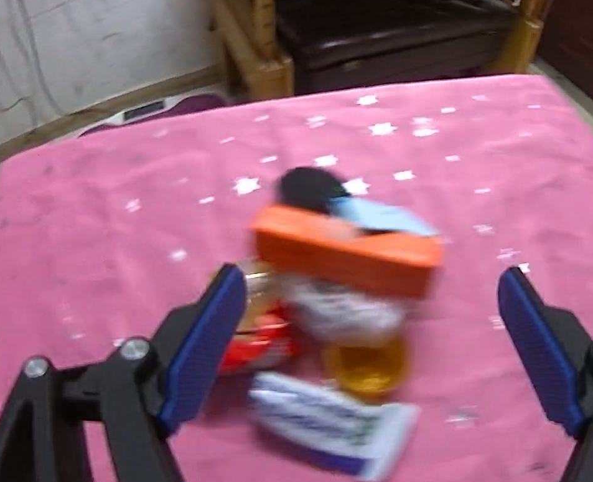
Could you estimate how far the surface at (x=68, y=11) is from the camera, in cm? A rough figure will do. Answer in JSON. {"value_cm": 101}
depth check: the surface at (x=422, y=164) vs the surface at (x=152, y=43), which is farther
Answer in JSON. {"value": "surface at (x=152, y=43)"}
Let me know the depth of the surface at (x=464, y=479). Answer in cm. A rough figure will do. Answer in JSON. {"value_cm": 16}
Between the surface at (x=252, y=155) and the surface at (x=104, y=262), what's closest to the camera? Answer in JSON. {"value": "surface at (x=104, y=262)"}
Looking at this photo, what's the depth of the surface at (x=399, y=132), in cm? A rough figure will do. Answer in JSON. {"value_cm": 29}
I want to know how far the surface at (x=68, y=11) is from the surface at (x=422, y=164). Answer in cm. A rough figure will do. Answer in JSON. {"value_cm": 138}
